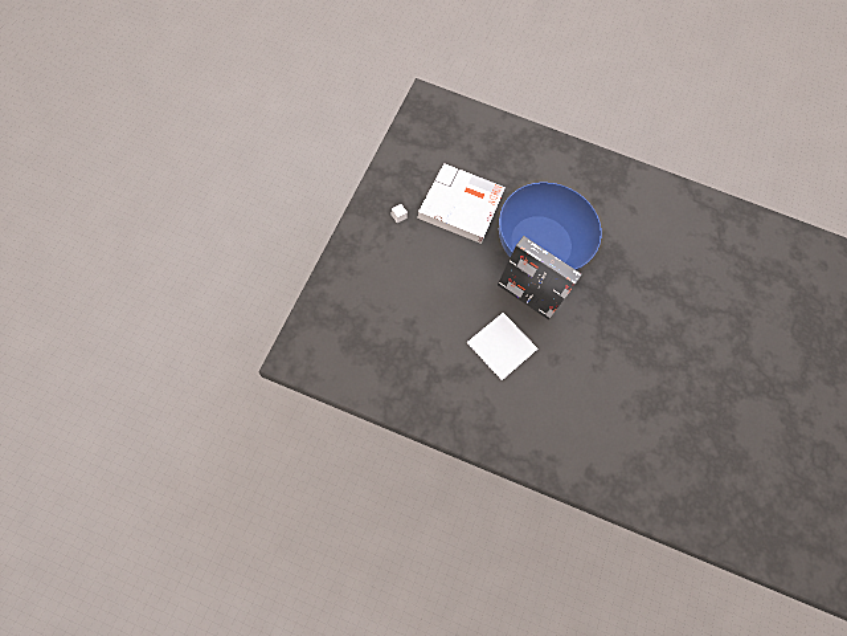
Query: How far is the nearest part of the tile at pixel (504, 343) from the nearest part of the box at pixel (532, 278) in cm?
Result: 3.5 cm
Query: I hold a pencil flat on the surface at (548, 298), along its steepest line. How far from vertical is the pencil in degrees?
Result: 0°
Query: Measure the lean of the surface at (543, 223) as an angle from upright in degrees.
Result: 88°
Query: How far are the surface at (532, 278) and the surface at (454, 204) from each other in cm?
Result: 20.2 cm
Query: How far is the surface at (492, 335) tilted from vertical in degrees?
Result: 90°
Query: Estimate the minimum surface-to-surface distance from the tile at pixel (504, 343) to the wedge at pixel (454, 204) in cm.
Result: 12.4 cm
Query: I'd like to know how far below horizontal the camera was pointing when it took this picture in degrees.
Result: 68°
